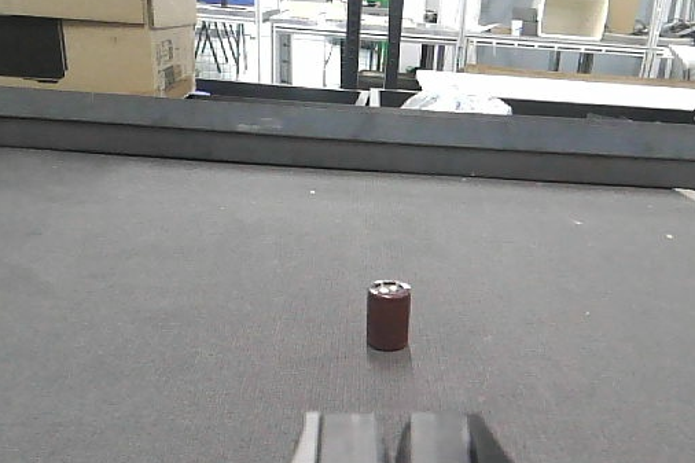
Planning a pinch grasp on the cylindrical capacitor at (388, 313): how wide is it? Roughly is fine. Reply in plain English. I'd put it at 29mm.
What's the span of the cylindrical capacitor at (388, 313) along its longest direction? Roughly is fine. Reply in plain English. Around 48mm, longest side.
